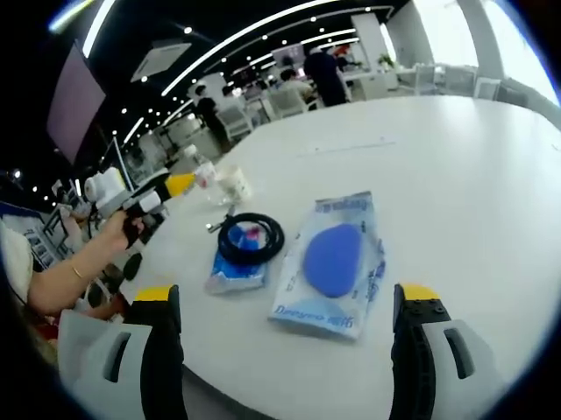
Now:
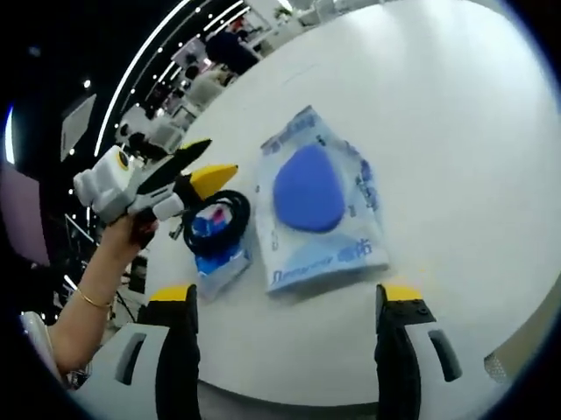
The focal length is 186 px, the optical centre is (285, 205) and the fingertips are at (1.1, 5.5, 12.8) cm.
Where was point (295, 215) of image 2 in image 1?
[315, 274]
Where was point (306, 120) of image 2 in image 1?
[361, 202]
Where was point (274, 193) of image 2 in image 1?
[308, 248]
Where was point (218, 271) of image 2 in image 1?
[235, 279]
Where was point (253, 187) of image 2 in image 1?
[295, 233]
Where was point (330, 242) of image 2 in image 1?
[328, 307]
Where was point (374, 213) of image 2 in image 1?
[367, 303]
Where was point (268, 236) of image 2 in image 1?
[288, 278]
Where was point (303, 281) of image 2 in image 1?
[298, 322]
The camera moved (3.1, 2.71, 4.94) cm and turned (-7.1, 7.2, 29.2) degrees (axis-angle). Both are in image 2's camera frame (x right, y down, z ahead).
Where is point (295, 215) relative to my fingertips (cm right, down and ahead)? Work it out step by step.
Same point in image 1: (315, 274)
Lens distortion: too large to triangulate
Depth by eye: about 18.3 cm
Right of the camera = (x - centre x) * depth / focal length = (295 - 285) * 18.3 / 186 = 1.0 cm
Down from the camera = (y - centre y) * depth / focal length = (215 - 205) * 18.3 / 186 = 1.0 cm
Offset = (right, down, depth) - fingertips = (1.0, 1.0, 18.3) - (1.1, 5.5, 12.8) = (-0.1, -4.5, 5.5) cm
Between the fingers? no
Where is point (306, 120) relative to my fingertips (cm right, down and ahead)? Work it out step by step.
Same point in image 1: (361, 202)
Lens distortion: too large to triangulate
Depth by eye: about 22.6 cm
Right of the camera: about 2.8 cm
Down from the camera: about -11.3 cm
Offset = (right, down, depth) - fingertips = (2.8, -11.3, 22.6) - (1.1, 5.5, 12.8) = (1.7, -16.8, 9.8) cm
Between the fingers? no
